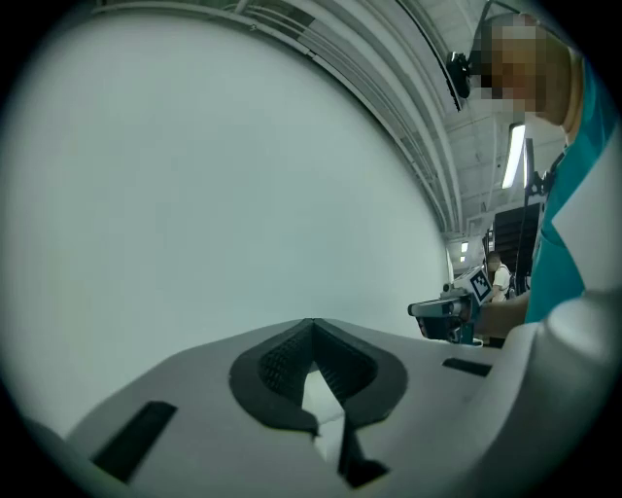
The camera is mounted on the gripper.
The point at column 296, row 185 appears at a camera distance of 33.8 cm.
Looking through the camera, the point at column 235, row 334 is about 20.7 cm away.
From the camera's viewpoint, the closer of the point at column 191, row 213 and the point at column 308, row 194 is the point at column 191, row 213.
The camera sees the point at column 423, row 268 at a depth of 101.8 cm.
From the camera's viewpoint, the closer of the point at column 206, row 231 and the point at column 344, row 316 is the point at column 206, row 231.
